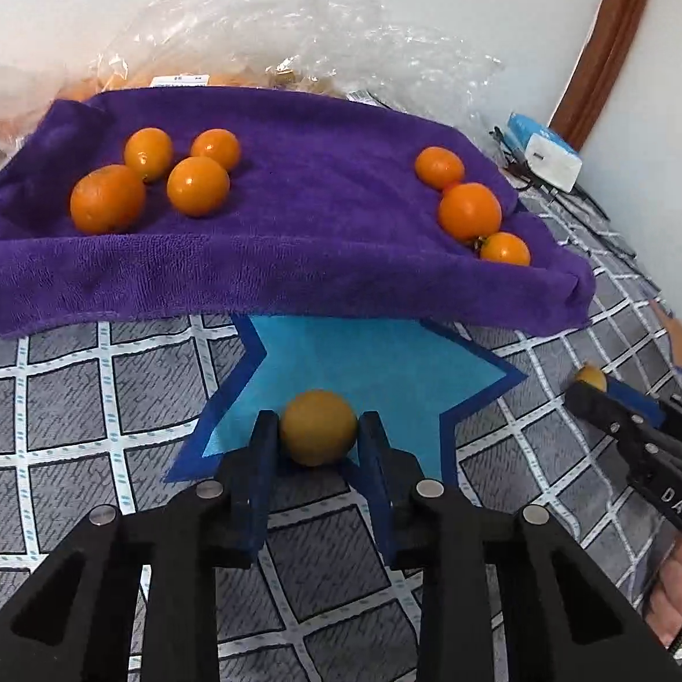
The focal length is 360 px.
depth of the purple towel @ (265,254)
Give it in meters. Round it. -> 0.13
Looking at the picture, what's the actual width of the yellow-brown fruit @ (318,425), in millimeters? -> 26
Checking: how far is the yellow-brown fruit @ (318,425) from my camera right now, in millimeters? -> 109
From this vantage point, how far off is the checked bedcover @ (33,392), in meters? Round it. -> 0.11
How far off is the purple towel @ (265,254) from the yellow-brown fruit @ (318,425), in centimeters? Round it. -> 6
